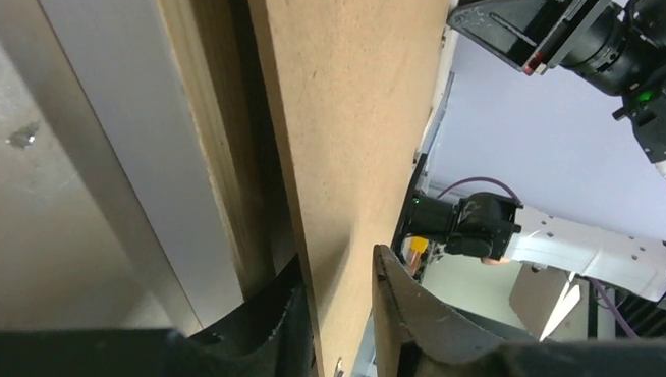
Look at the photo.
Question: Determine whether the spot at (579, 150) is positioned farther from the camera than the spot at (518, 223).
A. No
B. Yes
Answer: B.

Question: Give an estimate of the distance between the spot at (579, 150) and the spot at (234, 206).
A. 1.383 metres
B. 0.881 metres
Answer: B.

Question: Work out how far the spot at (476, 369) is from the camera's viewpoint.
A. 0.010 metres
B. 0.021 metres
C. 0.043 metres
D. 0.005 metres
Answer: C.

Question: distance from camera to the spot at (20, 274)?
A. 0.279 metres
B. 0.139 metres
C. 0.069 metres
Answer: C.

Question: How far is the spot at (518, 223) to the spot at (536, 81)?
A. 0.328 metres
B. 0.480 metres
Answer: A.

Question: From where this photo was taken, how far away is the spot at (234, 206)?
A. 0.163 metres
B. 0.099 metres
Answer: B.

